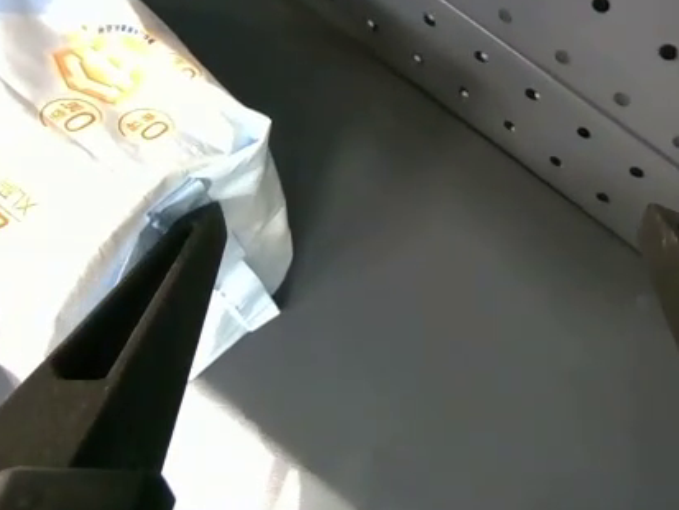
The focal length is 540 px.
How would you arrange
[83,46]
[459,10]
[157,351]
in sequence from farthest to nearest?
[459,10] → [83,46] → [157,351]

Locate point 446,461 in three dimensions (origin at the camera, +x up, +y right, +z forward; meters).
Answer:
(-0.079, 0.041, 0.208)

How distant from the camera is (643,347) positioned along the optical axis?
22.3cm

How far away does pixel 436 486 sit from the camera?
0.674 ft

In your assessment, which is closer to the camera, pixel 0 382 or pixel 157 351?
pixel 157 351

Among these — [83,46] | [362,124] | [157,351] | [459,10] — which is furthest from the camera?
[362,124]

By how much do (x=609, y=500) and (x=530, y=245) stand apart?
0.349 feet

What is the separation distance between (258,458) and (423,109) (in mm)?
161

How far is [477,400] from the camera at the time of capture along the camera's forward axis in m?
0.214

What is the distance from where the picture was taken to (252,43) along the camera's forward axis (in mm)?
246

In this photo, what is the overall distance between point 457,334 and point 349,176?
3.19 inches

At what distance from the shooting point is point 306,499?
0.670 feet

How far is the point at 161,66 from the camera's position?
144mm

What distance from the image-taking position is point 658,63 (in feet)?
0.497

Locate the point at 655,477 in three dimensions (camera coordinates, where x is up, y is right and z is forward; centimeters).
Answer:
(-9.0, 12.7, 21.0)

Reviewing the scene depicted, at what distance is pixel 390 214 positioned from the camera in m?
0.231

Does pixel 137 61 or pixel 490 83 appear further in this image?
pixel 490 83

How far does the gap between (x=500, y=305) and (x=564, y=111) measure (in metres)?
0.082

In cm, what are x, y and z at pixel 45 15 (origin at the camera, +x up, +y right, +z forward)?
(6.1, -7.5, 14.4)

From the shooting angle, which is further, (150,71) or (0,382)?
(0,382)

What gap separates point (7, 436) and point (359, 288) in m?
0.157

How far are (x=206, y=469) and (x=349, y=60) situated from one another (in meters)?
0.180

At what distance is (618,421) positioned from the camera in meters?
0.215
